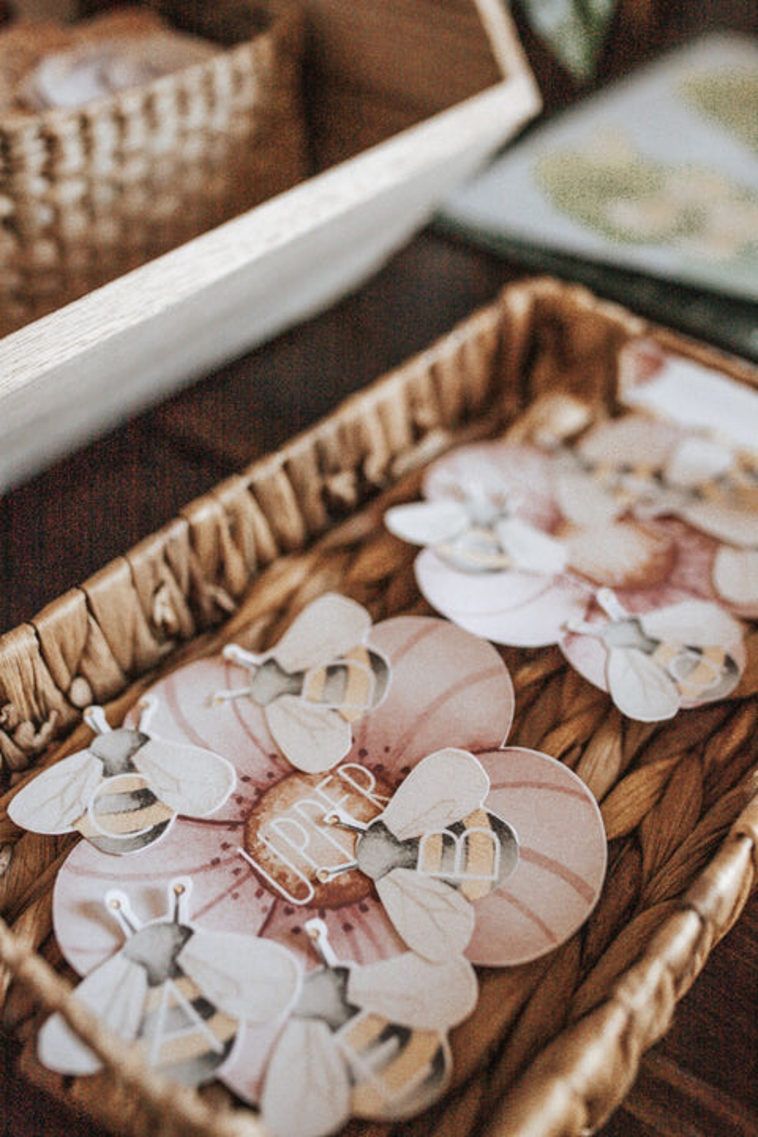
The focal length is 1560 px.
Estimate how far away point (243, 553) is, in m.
0.43
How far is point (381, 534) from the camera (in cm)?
45.0
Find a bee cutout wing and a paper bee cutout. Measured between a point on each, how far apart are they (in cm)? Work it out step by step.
Bee cutout wing: pixel (416, 990), depth ≈ 34.0 cm
Paper bee cutout: pixel (174, 992), depth ≈ 33.8 cm
Difference across the image ≈ 5.2 cm
Depth difference = 34.0 − 33.8 = 0.2 cm
Straight-line distance = √(difference across the image² + depth difference²) = √(5.2² + 0.2²) = 5.2 cm
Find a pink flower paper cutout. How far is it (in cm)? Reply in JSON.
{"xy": [300, 840], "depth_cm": 36.6}
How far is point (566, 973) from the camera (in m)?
0.35
